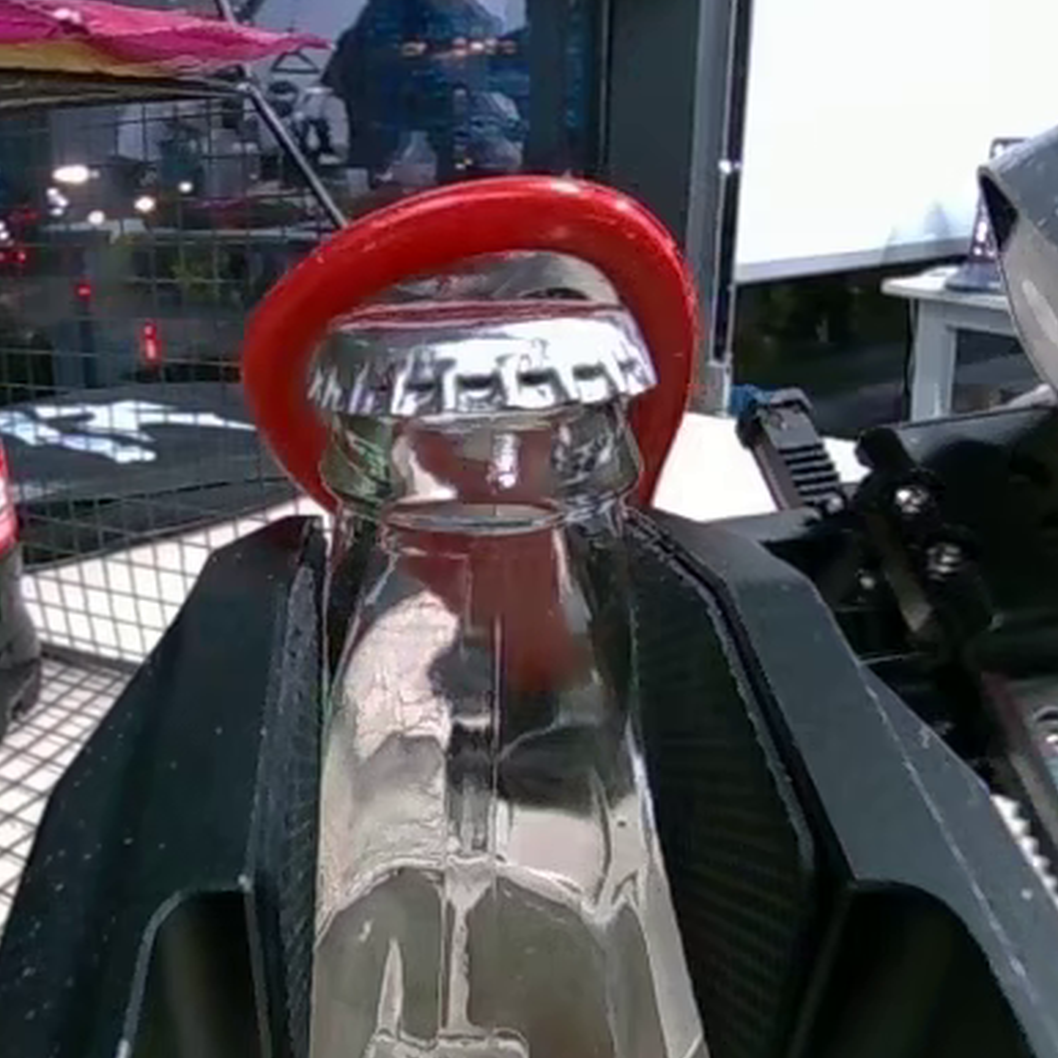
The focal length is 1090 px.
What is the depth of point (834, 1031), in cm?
6.2
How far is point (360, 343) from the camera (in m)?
0.085
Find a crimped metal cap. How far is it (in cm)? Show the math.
Location: (415, 360)
Endpoints: (313, 360), (648, 360)
Size in the image = 648 - 313 = 335 px
Physical size ≈ 2.6 cm
Distance = focal length * physical size / size in the image = 1090 * 2.6 / 335 = 8.5 cm
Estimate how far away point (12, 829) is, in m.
0.324
